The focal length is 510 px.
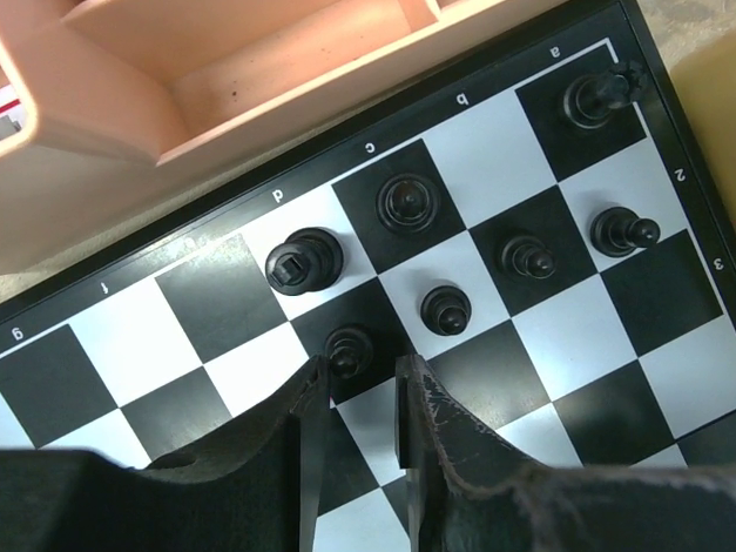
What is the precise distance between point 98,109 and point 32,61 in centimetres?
1.7

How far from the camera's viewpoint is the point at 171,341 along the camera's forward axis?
16.3 cm

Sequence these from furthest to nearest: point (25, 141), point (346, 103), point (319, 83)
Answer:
point (346, 103)
point (319, 83)
point (25, 141)

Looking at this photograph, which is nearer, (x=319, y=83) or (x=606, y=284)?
(x=319, y=83)

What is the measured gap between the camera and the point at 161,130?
14.0 cm

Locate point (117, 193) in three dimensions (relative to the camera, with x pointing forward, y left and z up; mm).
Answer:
(137, 66, 22)

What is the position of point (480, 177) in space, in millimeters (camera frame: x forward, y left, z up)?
(154, -35, 30)

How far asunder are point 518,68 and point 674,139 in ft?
0.176

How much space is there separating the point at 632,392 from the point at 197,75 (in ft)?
0.562

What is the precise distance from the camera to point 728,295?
0.155 m

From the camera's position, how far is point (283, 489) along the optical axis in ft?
0.266

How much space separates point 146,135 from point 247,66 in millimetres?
47

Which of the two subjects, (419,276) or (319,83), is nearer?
(319,83)

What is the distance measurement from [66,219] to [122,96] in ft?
0.130

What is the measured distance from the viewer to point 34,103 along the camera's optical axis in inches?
3.43

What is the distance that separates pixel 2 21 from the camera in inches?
3.51

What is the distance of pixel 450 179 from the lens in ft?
0.508

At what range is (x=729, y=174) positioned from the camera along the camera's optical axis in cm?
14.6

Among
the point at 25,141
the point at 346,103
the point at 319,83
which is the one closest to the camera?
the point at 25,141

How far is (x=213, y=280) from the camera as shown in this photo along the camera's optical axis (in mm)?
161

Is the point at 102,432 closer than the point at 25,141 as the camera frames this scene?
No

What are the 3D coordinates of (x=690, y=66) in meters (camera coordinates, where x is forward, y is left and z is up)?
(0.151, -0.100, 0.065)

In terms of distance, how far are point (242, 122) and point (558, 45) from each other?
97mm
